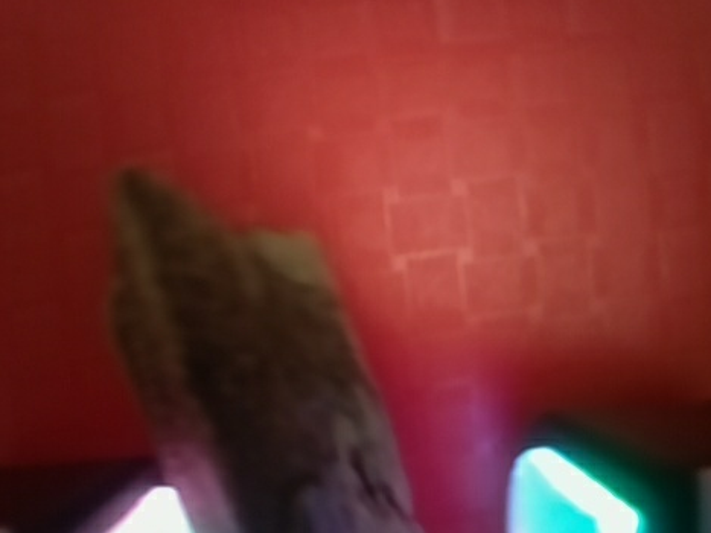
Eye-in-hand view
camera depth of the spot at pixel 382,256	6.5 centimetres
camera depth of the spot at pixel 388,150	6.5 centimetres
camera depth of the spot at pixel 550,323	6.6 centimetres
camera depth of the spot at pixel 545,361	6.6 centimetres
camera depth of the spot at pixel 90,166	6.2 centimetres
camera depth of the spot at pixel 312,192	6.4 centimetres
